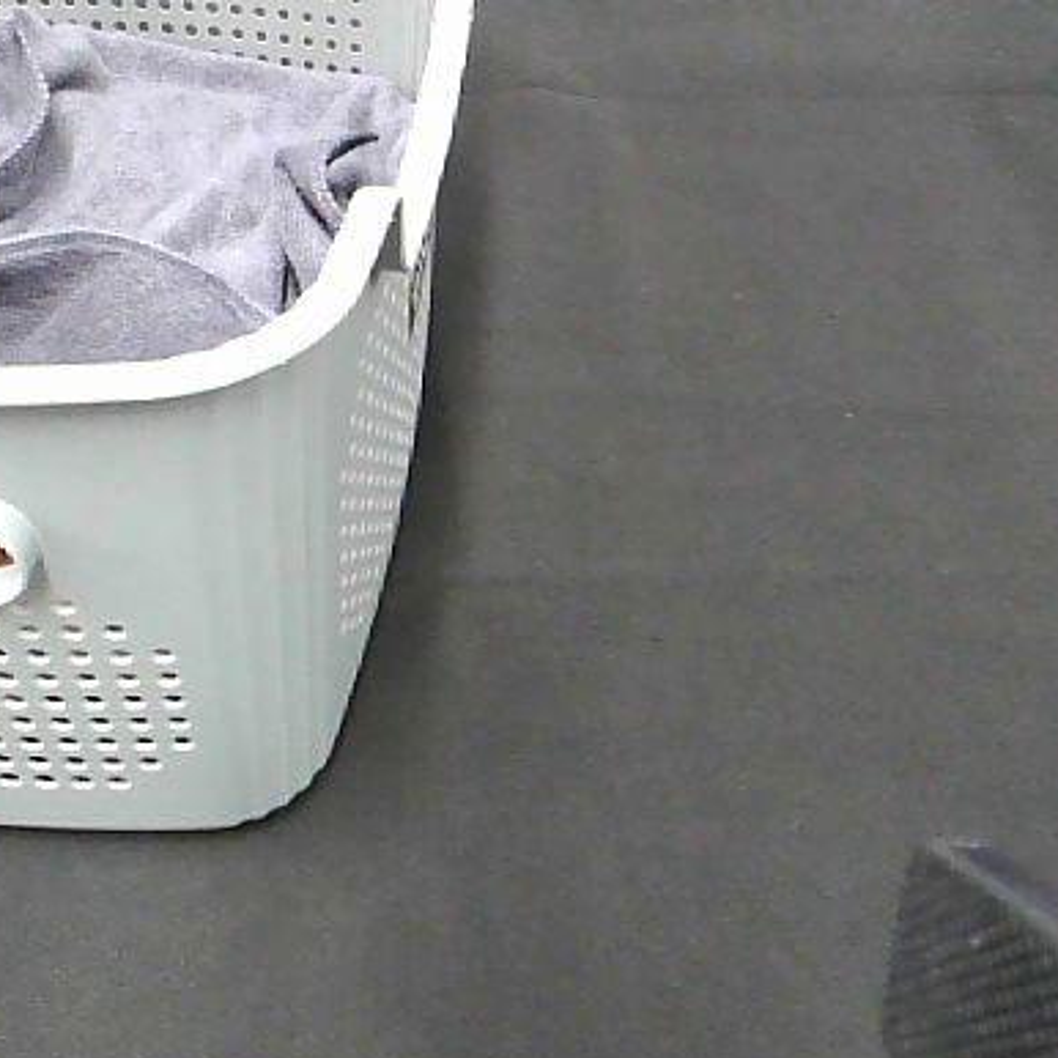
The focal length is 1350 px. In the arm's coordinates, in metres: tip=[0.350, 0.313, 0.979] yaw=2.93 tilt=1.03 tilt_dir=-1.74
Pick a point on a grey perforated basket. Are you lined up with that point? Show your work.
Grey perforated basket: pixel (168, 607)
Spot straight below the gripper: below the image
Error right in the image ≈ -0.048 m
Error up in the image ≈ 0.144 m
Image right, in the arm's axes = (cos(yaw), sin(yaw)) = (cos(2.93), sin(2.93)) = (-0.978, 0.210)
Image up, in the arm's axes = (-sin(yaw), cos(yaw)) = (-0.210, -0.978)
Move = error right × image right + error up × image up = -0.048 × (-0.978, 0.210) + 0.144 × (-0.210, -0.978) = (0.017, -0.151) m
Goal = tip + move = (0.350, 0.313) + (0.017, -0.151) = (0.367, 0.162) m
Distance to move = √(0.017² + (-0.151)²) = 0.152 m
Lined up (within 0.02 m)? 0.152 ≥ 0.02, so no
